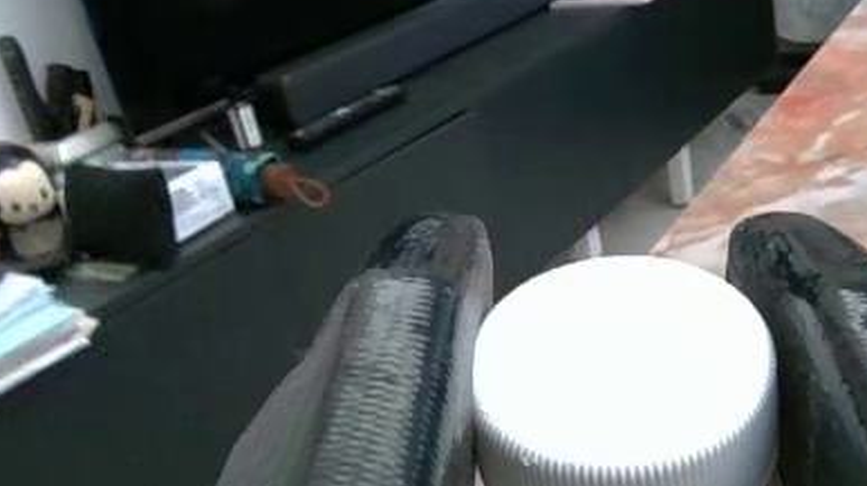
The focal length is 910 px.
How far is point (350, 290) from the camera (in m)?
0.078
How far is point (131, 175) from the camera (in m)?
0.913
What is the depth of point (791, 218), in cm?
9.4
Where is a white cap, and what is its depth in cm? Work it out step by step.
Pixel: (623, 370)
Endpoints: (478, 422), (776, 422)
Span in the image = 776 - 478 = 298 px
Actual span ~ 2.5 cm
Depth = focal length * actual span / span in the image = 910 * 2.5 / 298 = 7.6 cm
